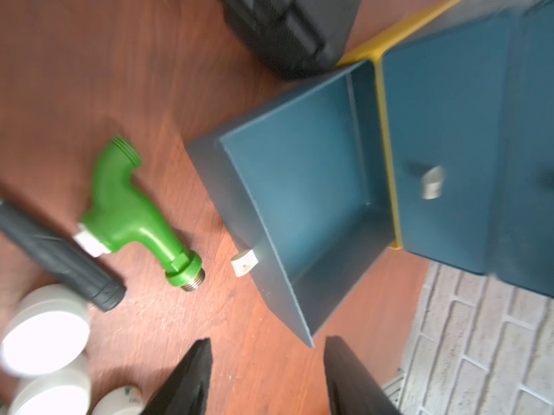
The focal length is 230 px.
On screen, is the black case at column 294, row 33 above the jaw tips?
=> Yes.
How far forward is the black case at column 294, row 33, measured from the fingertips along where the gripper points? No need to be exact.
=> 0.11 metres in the pointing direction.
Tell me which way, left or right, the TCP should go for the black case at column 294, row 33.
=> Right, that's it.
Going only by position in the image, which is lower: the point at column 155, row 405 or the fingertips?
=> In the image, the point at column 155, row 405 appears lower than the fingertips.
